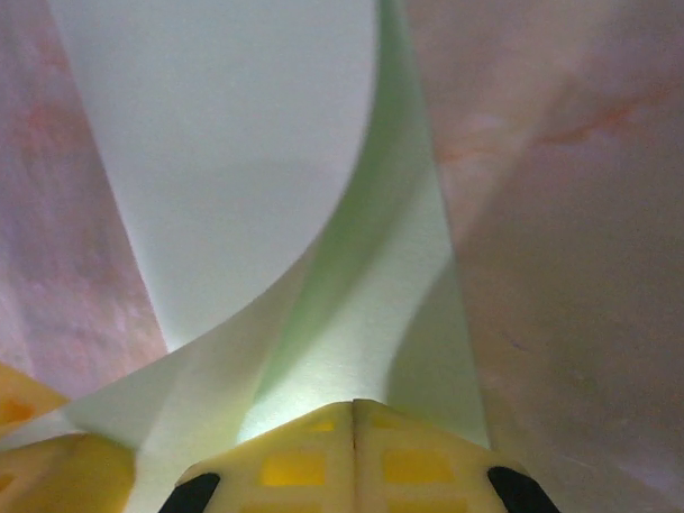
the spot at (386,168) or the spot at (67,163) farther away: The spot at (67,163).
depth reading for the spot at (380,180): 3 inches.
excess range of the spot at (231,195) relative to the spot at (349,73): 1 inch.
camera-to-spot at (422,393) distance: 3 inches.
measured distance the spot at (386,168) to the spot at (67,163): 5 inches.
